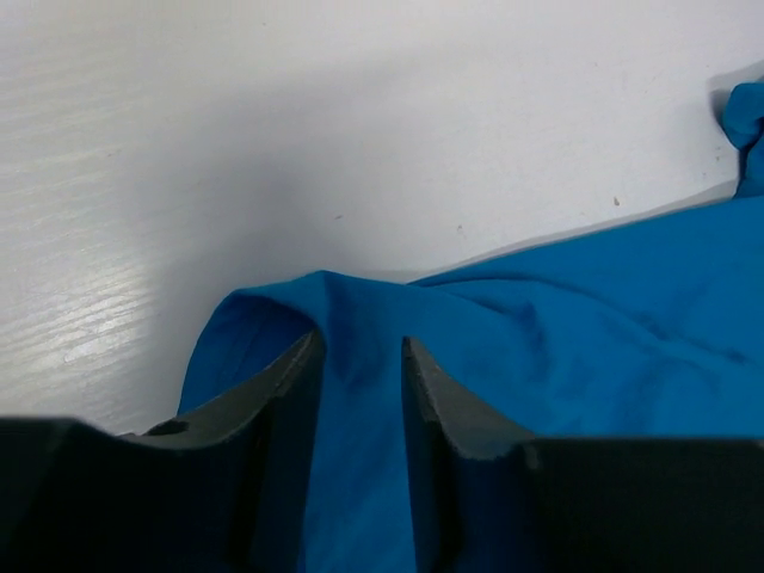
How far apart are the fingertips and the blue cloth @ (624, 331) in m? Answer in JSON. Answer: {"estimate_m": 0.151}
